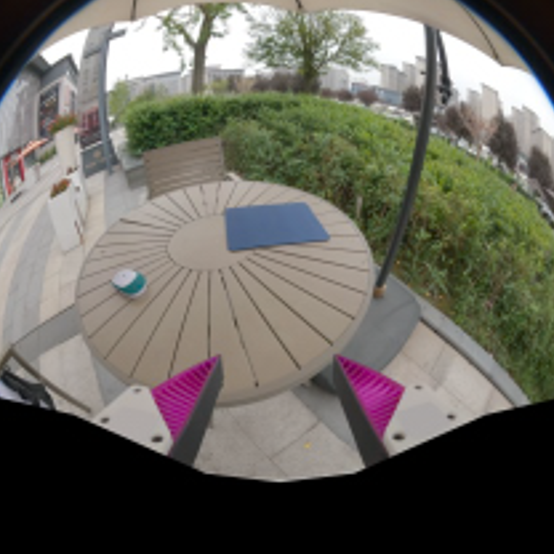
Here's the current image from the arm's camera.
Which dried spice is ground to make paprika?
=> Dried red peppers
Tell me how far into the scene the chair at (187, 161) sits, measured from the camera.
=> 1105 millimetres.
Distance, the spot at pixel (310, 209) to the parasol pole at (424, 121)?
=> 551 millimetres.
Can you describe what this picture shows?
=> A gripper with magenta-lined fingers faces a round slatted patio table holding a dark blue mat and a small teal and white object, with greenery and city buildings beyond.
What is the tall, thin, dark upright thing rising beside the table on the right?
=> A parasol pole
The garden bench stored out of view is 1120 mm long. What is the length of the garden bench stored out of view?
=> The garden bench is 1120 mm long.
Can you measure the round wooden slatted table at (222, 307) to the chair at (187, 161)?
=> 1054 millimetres.
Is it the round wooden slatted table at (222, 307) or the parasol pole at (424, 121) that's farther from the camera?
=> The parasol pole.
